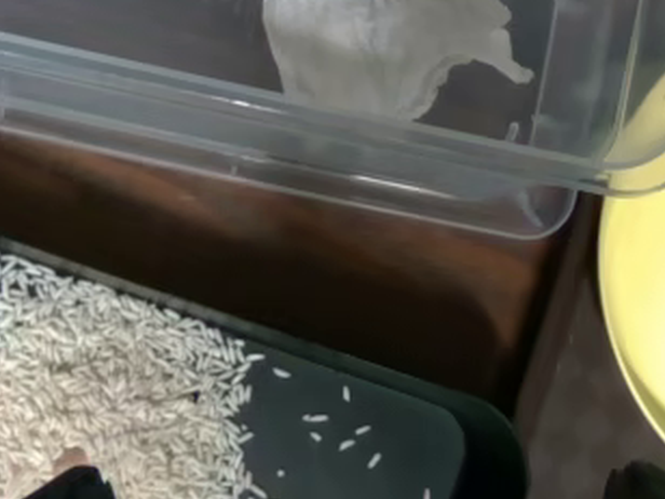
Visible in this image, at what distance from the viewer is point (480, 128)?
0.26m

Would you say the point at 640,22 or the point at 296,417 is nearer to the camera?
the point at 640,22

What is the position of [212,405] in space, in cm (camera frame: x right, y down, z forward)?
(-4.1, 5.4, 24.5)

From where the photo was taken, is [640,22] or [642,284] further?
[642,284]

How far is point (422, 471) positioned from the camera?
0.25 meters

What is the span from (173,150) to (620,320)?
0.17 meters

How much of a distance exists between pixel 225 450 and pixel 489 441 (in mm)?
91

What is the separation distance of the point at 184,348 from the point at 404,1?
0.14 m

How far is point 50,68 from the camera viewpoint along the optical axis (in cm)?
15.6

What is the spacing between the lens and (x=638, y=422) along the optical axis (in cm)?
25.3

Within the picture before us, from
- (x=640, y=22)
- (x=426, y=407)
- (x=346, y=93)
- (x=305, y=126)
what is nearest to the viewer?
(x=305, y=126)

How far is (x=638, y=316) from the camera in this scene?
0.810 ft

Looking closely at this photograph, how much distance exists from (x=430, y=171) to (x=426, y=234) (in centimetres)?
2.5

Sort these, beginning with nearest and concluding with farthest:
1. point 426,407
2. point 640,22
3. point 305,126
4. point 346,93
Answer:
point 305,126 → point 640,22 → point 346,93 → point 426,407

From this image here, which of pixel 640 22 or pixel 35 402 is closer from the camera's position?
pixel 640 22

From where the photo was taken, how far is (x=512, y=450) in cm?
21.6

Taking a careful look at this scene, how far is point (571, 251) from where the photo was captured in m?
0.26

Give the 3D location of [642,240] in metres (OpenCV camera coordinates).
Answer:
(0.112, -0.003, 0.248)

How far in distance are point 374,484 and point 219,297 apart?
0.284 feet

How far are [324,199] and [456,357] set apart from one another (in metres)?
0.07

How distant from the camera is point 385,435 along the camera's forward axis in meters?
0.25

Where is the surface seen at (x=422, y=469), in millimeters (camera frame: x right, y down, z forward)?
(32, 79, 249)

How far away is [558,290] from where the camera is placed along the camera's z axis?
254 millimetres
